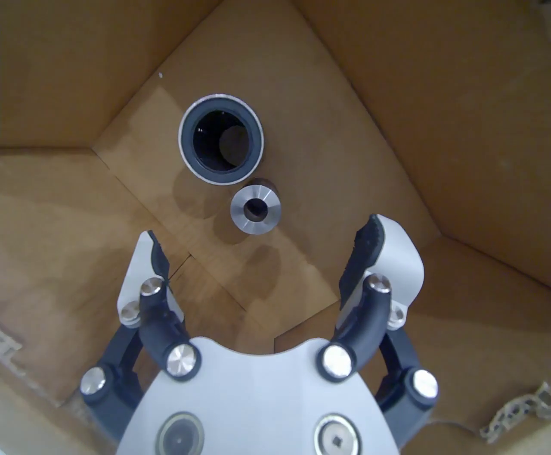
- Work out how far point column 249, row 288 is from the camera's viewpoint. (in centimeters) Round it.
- About 23 cm
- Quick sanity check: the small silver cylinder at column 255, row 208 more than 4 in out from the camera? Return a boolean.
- True
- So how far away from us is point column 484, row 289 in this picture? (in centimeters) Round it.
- About 13 cm
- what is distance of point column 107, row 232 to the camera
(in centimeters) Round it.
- About 15 cm
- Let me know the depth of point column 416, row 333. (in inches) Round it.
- About 6 in
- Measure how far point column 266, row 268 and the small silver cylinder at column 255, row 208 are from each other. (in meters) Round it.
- About 0.09 m
